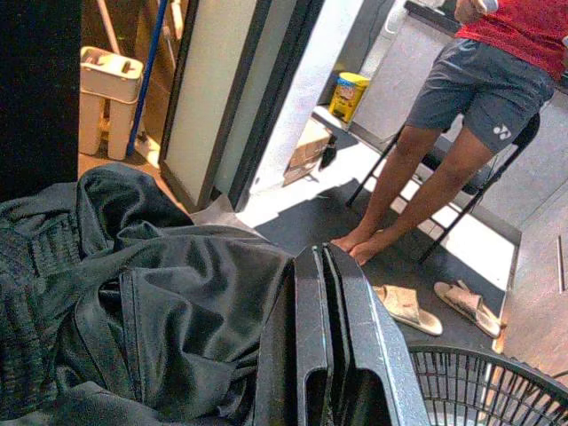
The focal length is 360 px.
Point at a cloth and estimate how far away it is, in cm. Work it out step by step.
Location: (476, 80)
Endpoints: (428, 74), (528, 121)
Apparent size = √((528 - 428)² + (121 - 74)²) = 110 px
Real size ≈ 32.7 cm
Distance from the camera = focal length · real size / apparent size = 360 · 32.7 / 110 = 107.0 cm
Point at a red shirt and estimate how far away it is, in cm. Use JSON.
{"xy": [527, 28], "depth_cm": 95.7}
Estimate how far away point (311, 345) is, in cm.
7.0
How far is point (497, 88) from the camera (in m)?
1.04
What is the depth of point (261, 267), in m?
0.32
